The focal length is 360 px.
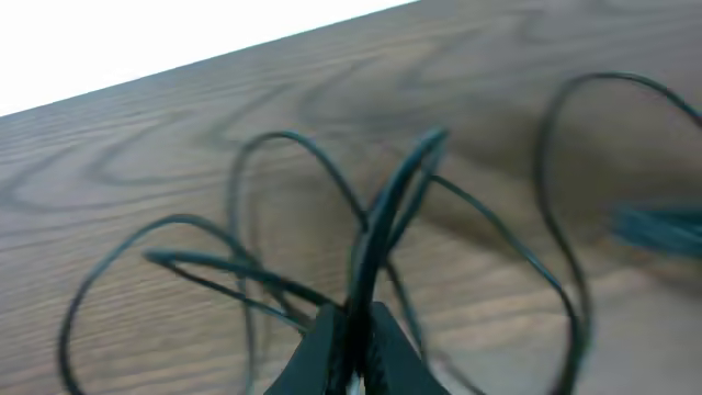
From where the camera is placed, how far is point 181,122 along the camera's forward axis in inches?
13.55

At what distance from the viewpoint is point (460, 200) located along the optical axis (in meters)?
0.298

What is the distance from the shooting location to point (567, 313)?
0.848ft

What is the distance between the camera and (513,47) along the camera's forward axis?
1.182 ft

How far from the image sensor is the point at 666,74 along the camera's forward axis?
0.337 m

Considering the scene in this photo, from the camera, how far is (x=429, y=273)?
0.903ft

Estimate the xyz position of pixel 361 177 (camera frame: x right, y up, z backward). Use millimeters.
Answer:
(6, 18, -311)

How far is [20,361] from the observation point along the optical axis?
0.265m

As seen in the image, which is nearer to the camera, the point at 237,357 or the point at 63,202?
the point at 237,357

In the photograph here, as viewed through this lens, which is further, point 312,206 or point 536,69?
point 536,69

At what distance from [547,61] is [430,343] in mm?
293

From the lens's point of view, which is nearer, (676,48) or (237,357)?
(237,357)

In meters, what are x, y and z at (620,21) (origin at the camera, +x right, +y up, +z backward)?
(0.277, 0.184, -0.367)

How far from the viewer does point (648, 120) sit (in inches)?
12.54

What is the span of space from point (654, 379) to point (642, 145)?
0.620 feet

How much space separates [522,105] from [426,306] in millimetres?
208

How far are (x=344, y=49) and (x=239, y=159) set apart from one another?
15.9cm
